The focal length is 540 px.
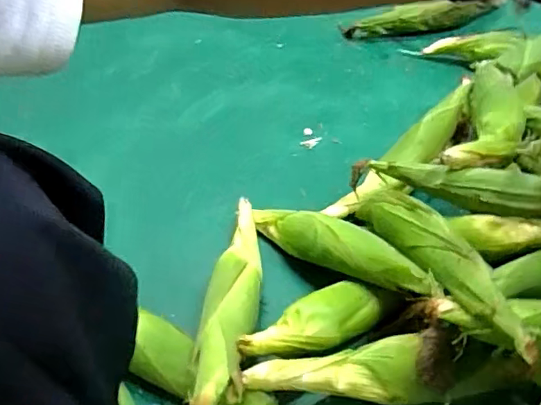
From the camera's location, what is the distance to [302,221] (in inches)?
27.37

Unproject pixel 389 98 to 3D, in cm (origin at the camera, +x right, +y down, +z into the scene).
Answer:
(22.0, -19.3, 99.3)

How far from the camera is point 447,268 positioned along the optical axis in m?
0.545

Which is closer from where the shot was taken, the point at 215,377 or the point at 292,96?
the point at 215,377

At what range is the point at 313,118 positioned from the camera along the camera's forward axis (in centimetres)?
93.1

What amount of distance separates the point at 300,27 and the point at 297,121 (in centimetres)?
27.7

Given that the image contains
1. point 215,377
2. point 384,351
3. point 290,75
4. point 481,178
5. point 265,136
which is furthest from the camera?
point 290,75

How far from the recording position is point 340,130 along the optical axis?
93.9cm

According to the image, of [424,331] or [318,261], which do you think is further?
[318,261]

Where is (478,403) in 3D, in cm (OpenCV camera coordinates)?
(22.4, 21.7, 57.9)

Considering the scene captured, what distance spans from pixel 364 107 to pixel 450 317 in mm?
546

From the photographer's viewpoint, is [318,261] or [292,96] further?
[292,96]

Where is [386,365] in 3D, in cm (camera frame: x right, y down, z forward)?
(12.0, 16.8, 55.6)

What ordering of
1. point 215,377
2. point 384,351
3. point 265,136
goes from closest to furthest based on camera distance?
point 215,377, point 384,351, point 265,136

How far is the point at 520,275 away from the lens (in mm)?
576

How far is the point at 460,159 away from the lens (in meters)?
0.648

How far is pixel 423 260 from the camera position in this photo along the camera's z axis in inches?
22.41

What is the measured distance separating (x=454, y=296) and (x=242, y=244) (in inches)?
10.96

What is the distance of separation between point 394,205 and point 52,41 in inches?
18.72

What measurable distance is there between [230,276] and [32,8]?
0.459 meters

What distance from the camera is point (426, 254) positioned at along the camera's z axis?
1.855 ft

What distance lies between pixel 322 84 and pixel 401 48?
205 mm

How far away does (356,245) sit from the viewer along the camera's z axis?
631mm
